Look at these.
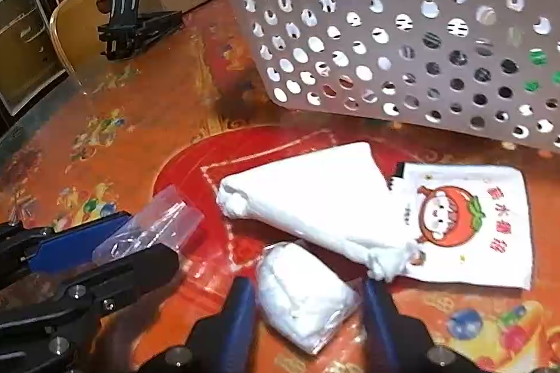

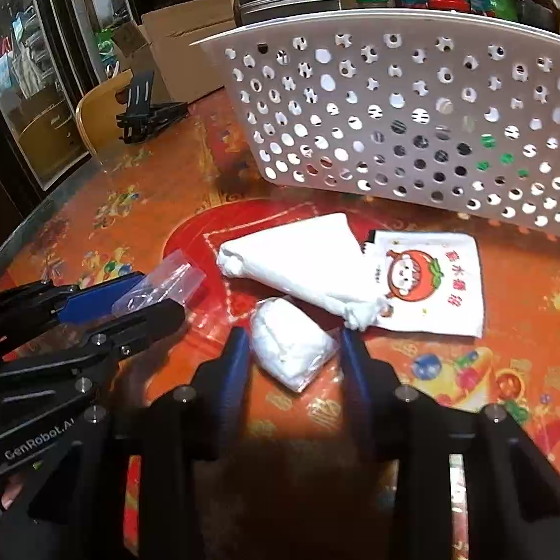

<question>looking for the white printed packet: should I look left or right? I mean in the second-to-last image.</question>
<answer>right</answer>
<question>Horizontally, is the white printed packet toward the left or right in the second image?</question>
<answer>right</answer>
